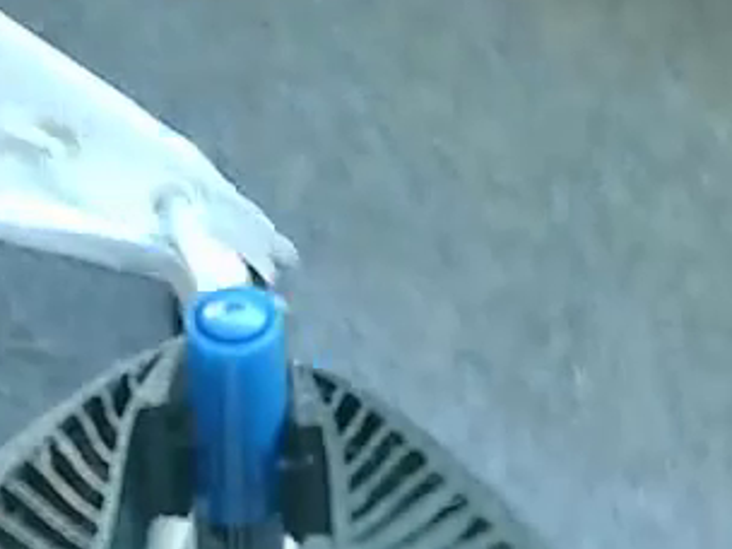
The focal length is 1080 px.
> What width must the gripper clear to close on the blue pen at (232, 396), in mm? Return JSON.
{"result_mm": 11}
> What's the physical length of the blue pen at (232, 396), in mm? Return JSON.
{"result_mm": 27}
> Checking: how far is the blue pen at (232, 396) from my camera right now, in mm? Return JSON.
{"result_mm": 117}
